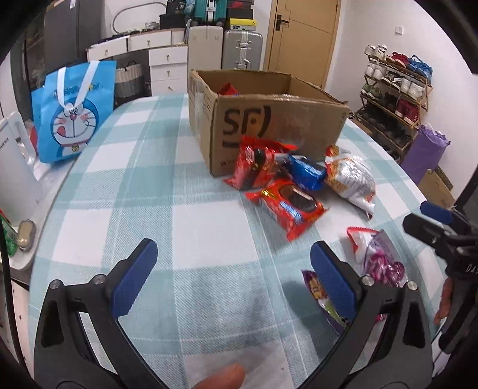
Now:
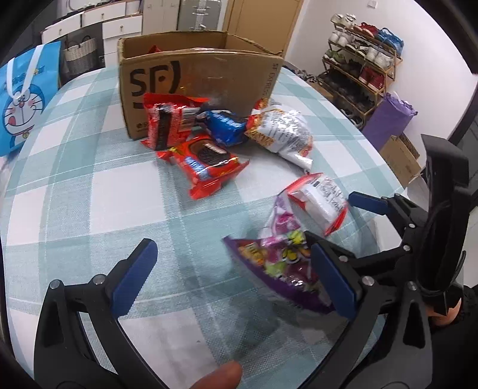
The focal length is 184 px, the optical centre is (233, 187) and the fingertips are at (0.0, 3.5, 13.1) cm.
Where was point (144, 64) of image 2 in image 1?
[239, 104]
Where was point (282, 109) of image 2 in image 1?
[351, 158]
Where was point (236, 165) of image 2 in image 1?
[321, 211]
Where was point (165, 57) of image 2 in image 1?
[260, 101]
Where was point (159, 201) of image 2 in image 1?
[249, 241]
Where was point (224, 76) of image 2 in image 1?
[305, 123]
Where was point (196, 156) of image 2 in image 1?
[288, 201]
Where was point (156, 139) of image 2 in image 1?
[245, 180]
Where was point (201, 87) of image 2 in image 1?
[285, 133]
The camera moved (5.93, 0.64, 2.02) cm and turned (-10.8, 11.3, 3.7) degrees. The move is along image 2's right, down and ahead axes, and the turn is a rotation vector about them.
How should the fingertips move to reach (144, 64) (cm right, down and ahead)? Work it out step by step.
Same point in image 1: (239, 104)
Lens distortion: too large to triangulate
Estimated depth: about 14.7 cm
Right of the camera: about -9.6 cm
Down from the camera: about -13.2 cm
From the fingertips = (right, down, depth) - fingertips = (-9.6, -13.2, 14.7) - (0.0, 3.5, 13.1) = (-9.6, -16.7, 1.6) cm
Between the fingers? no
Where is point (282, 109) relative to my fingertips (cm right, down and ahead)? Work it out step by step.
Same point in image 1: (351, 158)
Lens distortion: too large to triangulate
Estimated depth: about 22.5 cm
Right of the camera: about 6.5 cm
Down from the camera: about -10.4 cm
From the fingertips = (right, down, depth) - fingertips = (6.5, -10.4, 22.5) - (0.0, 3.5, 13.1) = (6.5, -13.9, 9.4) cm
Between the fingers? no
